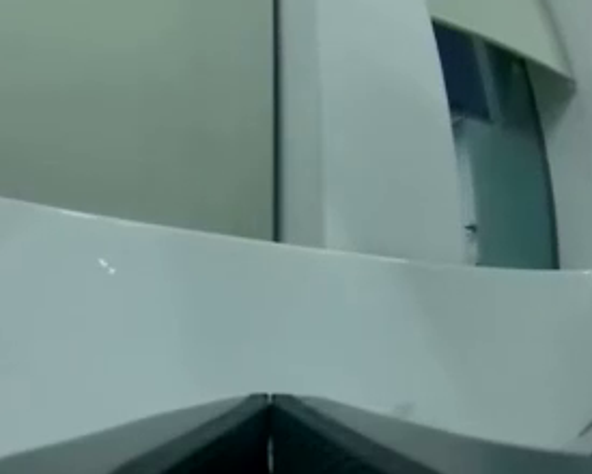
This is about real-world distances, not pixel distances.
The point at (x=416, y=57) and the point at (x=235, y=104) are 29.0 centimeters apart.
The point at (x=149, y=210) is at a depth of 44.0 centimeters.
The distance from the camera to the point at (x=108, y=210) is 41.9 centimeters.
Measured from the camera, the point at (x=440, y=451) is 6.6 centimeters away.
Of the two, the point at (x=235, y=104) and the point at (x=362, y=268), the one nearest the camera is the point at (x=362, y=268).
Going straight from the point at (x=108, y=210) to the point at (x=362, y=268) covers 35.6 centimeters.
